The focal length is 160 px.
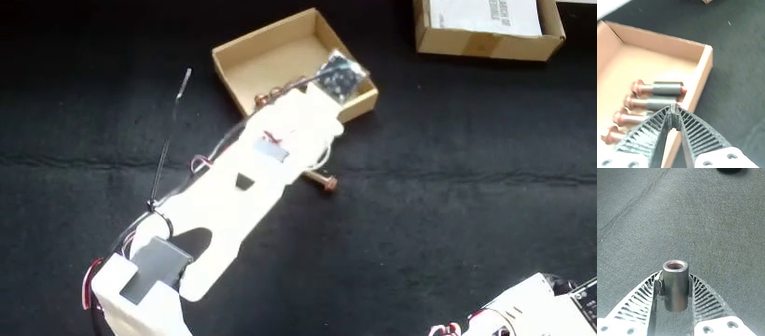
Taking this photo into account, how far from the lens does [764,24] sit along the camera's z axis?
32.4 cm

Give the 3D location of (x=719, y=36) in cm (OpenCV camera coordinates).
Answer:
(8.1, -10.1, 33.1)

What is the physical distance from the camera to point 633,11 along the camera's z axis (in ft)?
1.30

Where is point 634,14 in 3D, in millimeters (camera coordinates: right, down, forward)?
(-112, -169, 392)

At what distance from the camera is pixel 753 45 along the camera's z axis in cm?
31.0

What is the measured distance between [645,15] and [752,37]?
0.821 feet

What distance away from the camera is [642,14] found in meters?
0.39

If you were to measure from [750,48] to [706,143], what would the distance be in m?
0.27

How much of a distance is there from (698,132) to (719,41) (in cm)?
26.9

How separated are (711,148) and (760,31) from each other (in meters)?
0.31

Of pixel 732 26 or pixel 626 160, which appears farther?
pixel 732 26

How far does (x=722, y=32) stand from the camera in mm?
332

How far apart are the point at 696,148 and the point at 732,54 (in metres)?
0.26

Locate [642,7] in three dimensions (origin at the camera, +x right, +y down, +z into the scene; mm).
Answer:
(-93, -188, 396)

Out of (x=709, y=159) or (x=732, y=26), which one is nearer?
(x=709, y=159)

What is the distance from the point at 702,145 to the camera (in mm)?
84

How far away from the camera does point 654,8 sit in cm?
38.8

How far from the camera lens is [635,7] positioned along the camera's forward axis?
0.40 metres

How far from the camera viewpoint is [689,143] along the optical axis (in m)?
0.09

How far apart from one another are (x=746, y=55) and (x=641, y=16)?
260 mm
